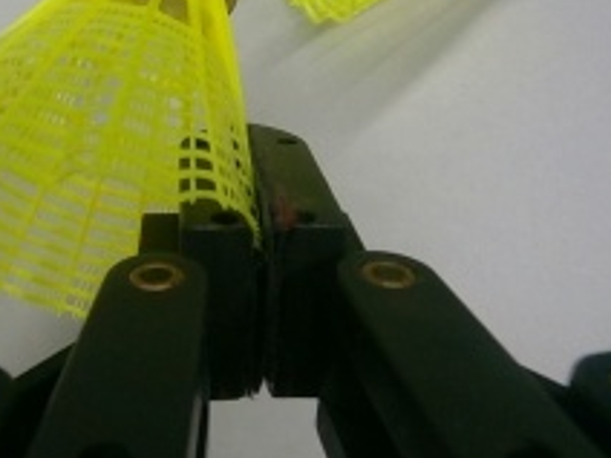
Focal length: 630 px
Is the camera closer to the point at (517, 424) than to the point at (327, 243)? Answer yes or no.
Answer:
Yes
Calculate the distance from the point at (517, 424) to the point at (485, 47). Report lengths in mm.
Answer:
141 millimetres
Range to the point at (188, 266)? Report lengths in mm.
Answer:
74 millimetres
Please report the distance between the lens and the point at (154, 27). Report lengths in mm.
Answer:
86 millimetres
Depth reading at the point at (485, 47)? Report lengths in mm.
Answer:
178 millimetres
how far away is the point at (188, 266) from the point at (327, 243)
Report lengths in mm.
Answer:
19 millimetres
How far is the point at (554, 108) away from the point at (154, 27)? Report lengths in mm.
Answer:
127 millimetres
